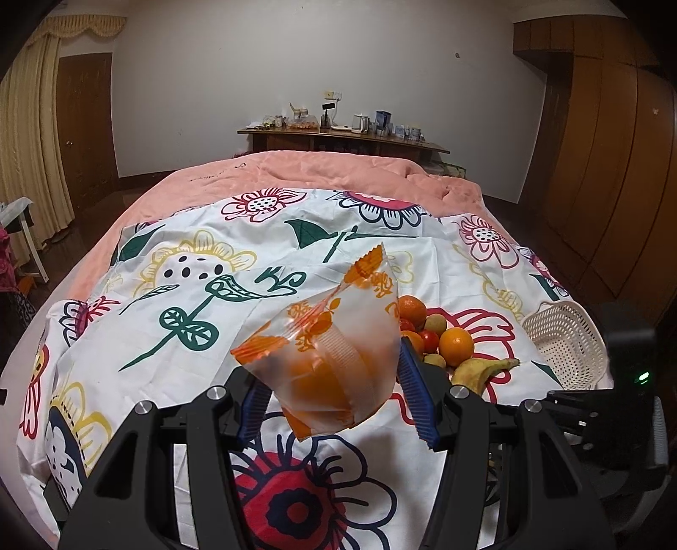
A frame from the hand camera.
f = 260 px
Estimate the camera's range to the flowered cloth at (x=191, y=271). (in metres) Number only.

0.42

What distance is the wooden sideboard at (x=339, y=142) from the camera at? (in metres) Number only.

2.25

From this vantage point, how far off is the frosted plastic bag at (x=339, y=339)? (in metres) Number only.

0.09

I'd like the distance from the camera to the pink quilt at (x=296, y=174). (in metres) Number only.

0.96

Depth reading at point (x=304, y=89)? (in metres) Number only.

2.19

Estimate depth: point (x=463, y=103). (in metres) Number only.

2.17

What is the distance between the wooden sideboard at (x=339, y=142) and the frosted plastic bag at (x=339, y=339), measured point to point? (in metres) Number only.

2.52

